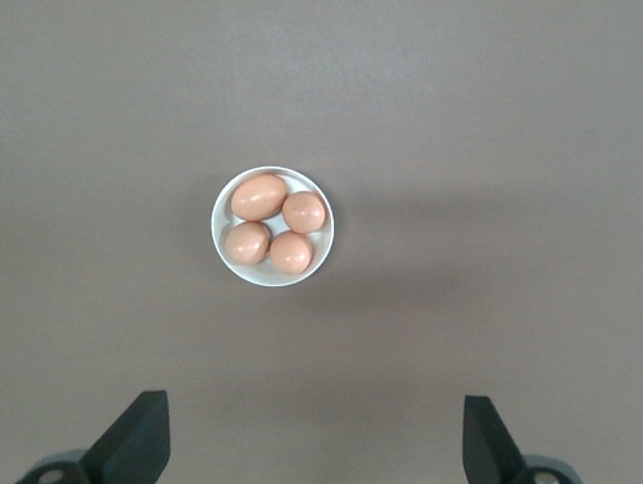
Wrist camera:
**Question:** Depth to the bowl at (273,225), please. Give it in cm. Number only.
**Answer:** 52.4

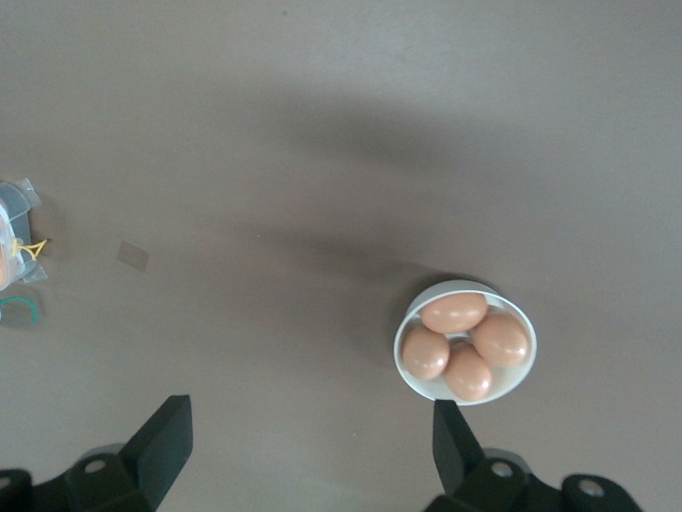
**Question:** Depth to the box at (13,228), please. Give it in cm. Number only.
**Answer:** 37.1

